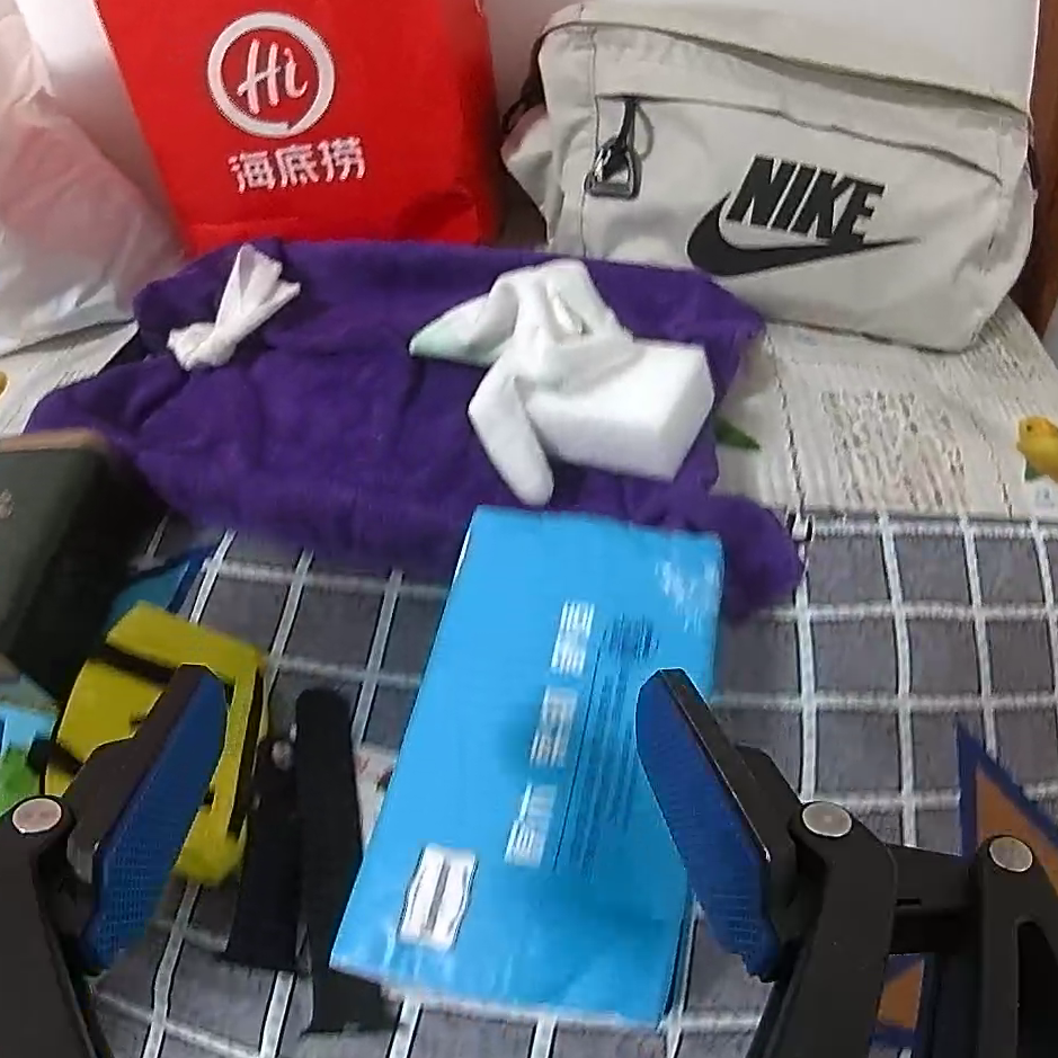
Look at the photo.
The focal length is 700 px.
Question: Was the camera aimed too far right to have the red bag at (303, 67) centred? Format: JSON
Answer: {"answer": "yes"}

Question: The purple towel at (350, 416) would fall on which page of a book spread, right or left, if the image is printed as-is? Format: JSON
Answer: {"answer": "left"}

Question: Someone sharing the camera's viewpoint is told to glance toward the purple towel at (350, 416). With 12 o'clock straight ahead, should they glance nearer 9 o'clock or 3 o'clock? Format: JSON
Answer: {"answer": "9 o'clock"}

